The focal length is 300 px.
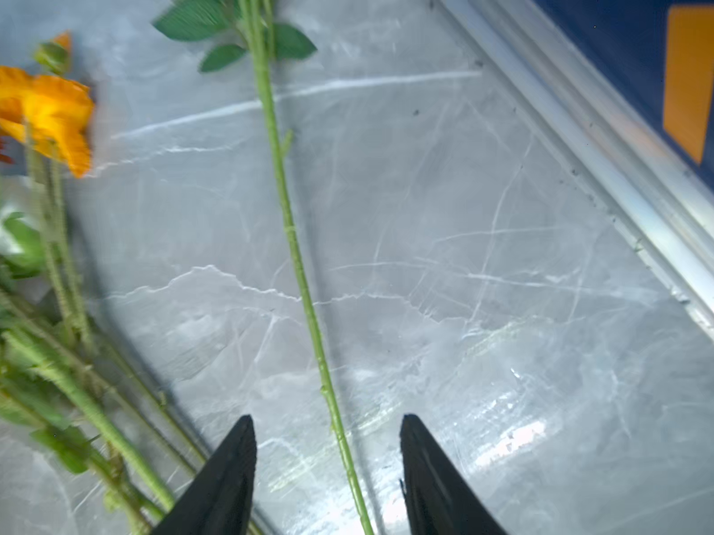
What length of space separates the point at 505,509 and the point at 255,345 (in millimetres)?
150

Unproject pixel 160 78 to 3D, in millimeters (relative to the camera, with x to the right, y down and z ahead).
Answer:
(-129, -116, 182)

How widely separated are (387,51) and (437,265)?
11.0 cm

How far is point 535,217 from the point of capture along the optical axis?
0.503ft

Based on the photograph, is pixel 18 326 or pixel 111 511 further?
pixel 111 511

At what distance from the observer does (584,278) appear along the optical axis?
5.95 inches

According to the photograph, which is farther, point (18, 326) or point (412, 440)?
point (18, 326)

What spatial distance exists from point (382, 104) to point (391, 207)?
5.3 centimetres

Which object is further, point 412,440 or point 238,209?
point 238,209

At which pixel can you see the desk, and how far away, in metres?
[467,277], 0.158 metres

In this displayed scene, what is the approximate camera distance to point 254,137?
0.568ft

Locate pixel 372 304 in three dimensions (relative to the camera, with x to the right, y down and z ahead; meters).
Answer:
(0.007, 0.018, 0.165)

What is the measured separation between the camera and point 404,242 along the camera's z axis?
162 mm

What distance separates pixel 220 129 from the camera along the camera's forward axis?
17.6 cm

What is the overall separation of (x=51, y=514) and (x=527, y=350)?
0.335 m

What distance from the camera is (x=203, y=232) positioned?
17.9 cm

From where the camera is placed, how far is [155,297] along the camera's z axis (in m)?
0.186

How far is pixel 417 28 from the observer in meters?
0.159
